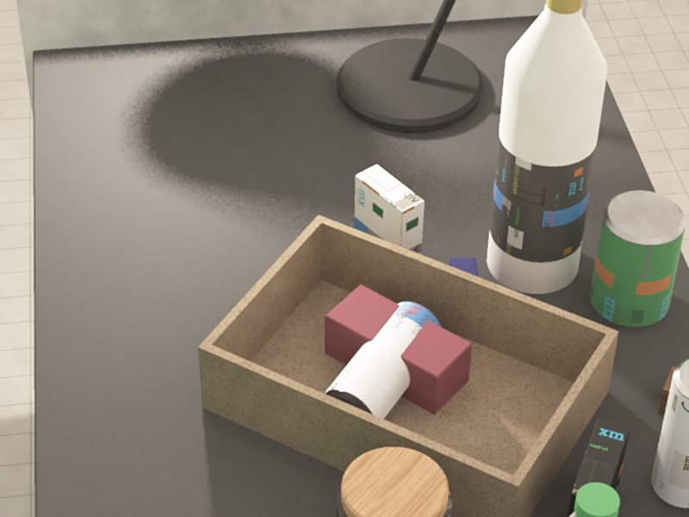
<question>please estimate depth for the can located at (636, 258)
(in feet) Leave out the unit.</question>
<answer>5</answer>
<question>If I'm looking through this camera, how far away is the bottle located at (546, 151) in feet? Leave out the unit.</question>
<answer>5</answer>
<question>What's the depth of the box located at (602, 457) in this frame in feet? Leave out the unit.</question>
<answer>4</answer>
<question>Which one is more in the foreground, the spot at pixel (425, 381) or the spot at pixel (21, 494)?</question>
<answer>spot at pixel (425, 381)</answer>
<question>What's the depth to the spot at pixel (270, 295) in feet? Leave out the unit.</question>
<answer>5</answer>
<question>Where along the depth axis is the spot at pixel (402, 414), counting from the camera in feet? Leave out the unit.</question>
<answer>5</answer>
